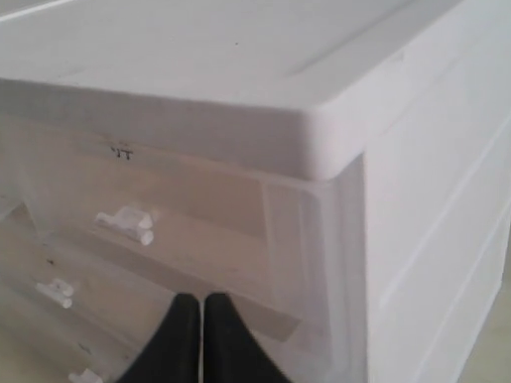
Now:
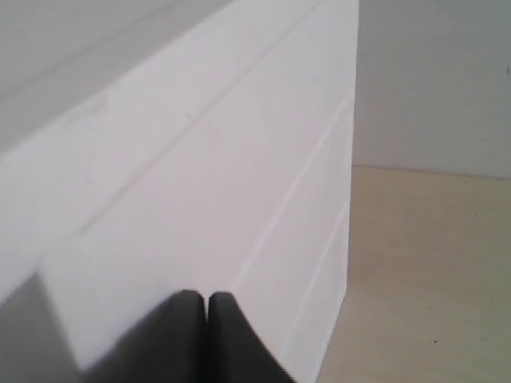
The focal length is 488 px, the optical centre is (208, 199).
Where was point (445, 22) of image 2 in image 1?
out of view
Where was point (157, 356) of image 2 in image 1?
on the gripper
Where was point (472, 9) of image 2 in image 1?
out of view
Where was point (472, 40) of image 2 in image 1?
out of view
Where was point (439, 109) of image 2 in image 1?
out of view
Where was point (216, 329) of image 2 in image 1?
on the gripper
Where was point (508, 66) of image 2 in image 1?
out of view
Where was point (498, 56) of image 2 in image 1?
out of view
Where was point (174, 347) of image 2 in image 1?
on the gripper
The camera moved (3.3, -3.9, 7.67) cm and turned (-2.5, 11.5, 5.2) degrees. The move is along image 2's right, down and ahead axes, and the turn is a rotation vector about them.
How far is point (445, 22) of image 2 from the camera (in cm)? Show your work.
In image 1: out of view, so can't triangulate
Depth: about 37.7 cm
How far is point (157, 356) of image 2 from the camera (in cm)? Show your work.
In image 1: it moves with the camera, so can't triangulate
Depth: about 8.5 cm
